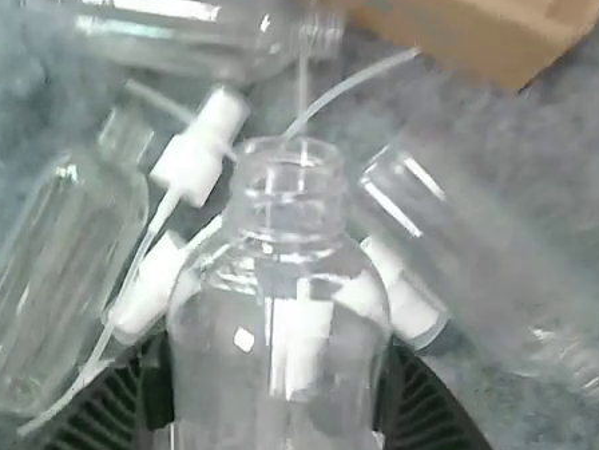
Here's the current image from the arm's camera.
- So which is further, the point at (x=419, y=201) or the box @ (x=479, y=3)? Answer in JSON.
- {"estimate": "point at (x=419, y=201)"}
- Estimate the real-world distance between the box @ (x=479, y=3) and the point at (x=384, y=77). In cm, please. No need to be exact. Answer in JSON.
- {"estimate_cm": 5}
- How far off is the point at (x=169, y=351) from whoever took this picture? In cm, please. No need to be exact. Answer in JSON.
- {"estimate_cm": 13}
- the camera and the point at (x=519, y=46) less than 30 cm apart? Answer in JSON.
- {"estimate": true}
